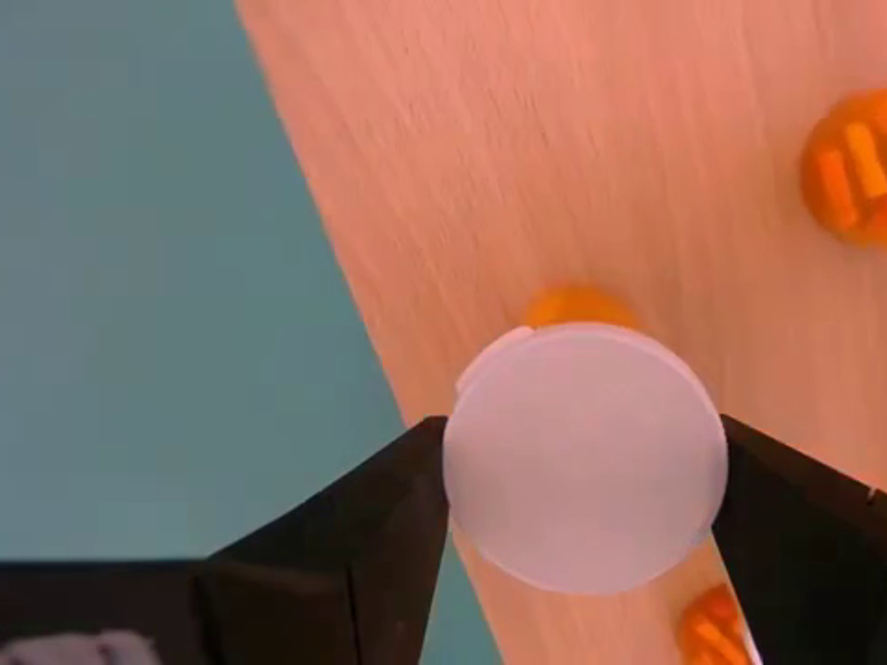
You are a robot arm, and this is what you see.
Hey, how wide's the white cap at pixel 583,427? roughly 1.7 in
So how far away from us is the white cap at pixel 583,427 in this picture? Looks like 3.5 in.
